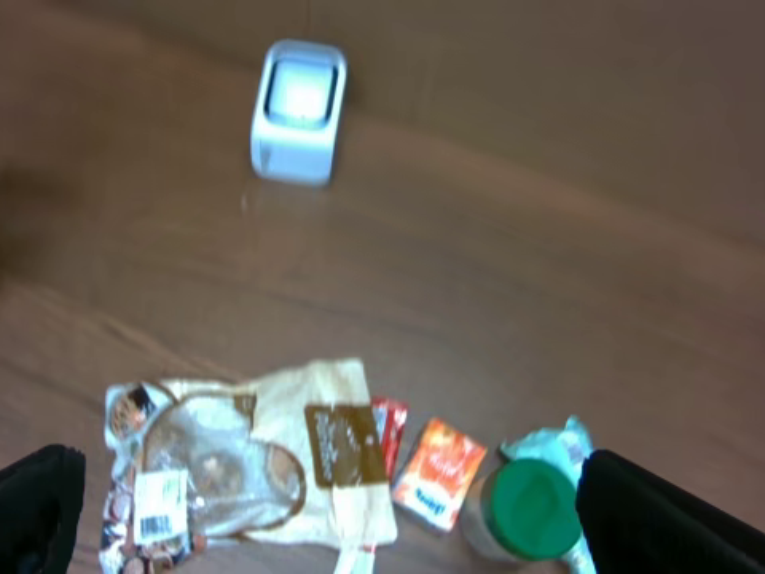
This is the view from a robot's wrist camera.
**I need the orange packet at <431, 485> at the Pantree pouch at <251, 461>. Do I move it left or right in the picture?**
left

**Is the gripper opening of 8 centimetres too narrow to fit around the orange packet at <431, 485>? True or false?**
false

